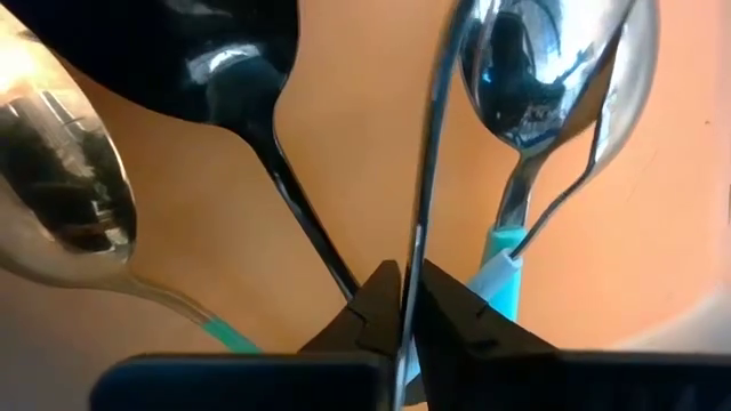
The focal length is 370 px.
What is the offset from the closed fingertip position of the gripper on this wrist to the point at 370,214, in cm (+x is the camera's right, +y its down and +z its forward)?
(-1.0, -1.7, 1.4)

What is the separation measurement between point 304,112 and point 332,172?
0.79 inches

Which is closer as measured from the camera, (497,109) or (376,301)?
(376,301)

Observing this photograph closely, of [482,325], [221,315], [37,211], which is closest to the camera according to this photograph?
[482,325]

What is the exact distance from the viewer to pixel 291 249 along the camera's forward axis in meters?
0.119

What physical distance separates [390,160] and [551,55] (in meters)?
0.054

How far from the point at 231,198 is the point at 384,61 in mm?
58

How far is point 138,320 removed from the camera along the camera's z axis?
0.110m

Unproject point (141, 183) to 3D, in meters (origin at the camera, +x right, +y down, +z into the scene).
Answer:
(-0.062, -0.007, 0.100)

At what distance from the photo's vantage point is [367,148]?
11.4cm

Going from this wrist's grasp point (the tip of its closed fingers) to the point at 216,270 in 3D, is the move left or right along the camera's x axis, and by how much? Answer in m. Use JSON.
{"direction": "left", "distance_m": 0.057}

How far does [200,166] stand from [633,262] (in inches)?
8.47

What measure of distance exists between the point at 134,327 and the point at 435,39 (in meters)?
0.123

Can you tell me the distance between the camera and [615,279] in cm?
19.8

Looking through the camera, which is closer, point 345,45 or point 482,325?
point 482,325

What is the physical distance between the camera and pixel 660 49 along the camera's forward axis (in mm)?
141

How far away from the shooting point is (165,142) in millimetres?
98

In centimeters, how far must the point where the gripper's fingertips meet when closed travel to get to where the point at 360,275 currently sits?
2.7

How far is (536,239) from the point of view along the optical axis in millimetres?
161

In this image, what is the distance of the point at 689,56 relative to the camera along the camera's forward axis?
14.7 cm

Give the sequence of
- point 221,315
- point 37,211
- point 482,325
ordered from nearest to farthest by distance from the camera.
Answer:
point 482,325, point 37,211, point 221,315

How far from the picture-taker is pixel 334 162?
11.2 cm

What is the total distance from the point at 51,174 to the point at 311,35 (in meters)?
0.073

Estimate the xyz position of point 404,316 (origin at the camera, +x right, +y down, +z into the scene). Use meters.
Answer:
(0.009, 0.028, 0.096)

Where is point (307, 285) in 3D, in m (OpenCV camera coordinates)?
(-0.021, 0.026, 0.127)

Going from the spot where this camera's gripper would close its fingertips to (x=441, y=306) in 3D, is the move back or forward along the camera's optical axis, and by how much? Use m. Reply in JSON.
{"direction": "back", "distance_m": 0.035}
